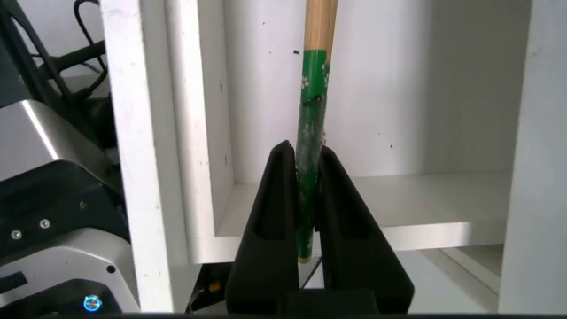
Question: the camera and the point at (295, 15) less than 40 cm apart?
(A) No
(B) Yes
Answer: B

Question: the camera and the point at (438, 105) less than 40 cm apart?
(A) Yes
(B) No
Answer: A

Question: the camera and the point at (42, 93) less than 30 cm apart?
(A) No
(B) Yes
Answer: B

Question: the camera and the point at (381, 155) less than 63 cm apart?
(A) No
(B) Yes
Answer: B

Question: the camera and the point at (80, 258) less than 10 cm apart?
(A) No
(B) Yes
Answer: A

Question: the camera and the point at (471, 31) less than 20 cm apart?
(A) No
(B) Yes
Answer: A

